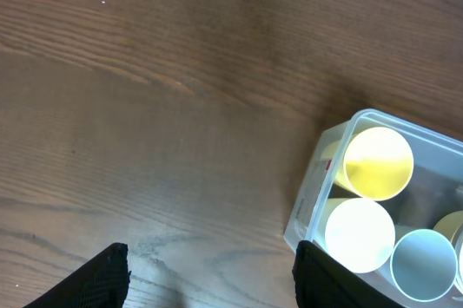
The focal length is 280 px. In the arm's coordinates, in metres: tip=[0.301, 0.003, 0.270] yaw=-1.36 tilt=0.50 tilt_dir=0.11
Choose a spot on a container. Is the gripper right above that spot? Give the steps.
Container: pixel (447, 160)
Going straight down, the gripper lands at: (193, 190)
Error right in the picture ≈ 0.302 m
Error up in the picture ≈ 0.042 m
Picture right, in the arm's axes = (cos(yaw), sin(yaw)) = (cos(-1.36), sin(-1.36)) = (0.209, -0.978)
Picture up, in the arm's axes = (-sin(yaw), cos(yaw)) = (0.978, 0.209)
Move = error right × picture right + error up × picture up = 0.302 × (0.209, -0.978) + 0.042 × (0.978, 0.209) = (0.104, -0.287) m
Target = tip + move = (0.301, 0.003) + (0.104, -0.287) = (0.405, -0.284) m
Length of the move = √(0.104² + (-0.287)²) = 0.305 m
Lined up (within 0.02 m)? 0.305 ≥ 0.02, so no
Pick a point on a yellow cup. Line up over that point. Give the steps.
Yellow cup: pixel (373, 173)
Going straight down, the gripper lands at: (193, 190)
Error right in the picture ≈ 0.207 m
Error up in the picture ≈ 0.024 m
Picture right, in the arm's axes = (cos(yaw), sin(yaw)) = (cos(-1.36), sin(-1.36)) = (0.209, -0.978)
Picture up, in the arm's axes = (-sin(yaw), cos(yaw)) = (0.978, 0.209)
Move = error right × picture right + error up × picture up = 0.207 × (0.209, -0.978) + 0.024 × (0.978, 0.209) = (0.067, -0.197) m
Target = tip + move = (0.301, 0.003) + (0.067, -0.197) = (0.368, -0.194) m
Length of the move = √(0.067² + (-0.197)²) = 0.208 m
Lined up to begin with (within 0.02 m)? 0.208 ≥ 0.02, so no
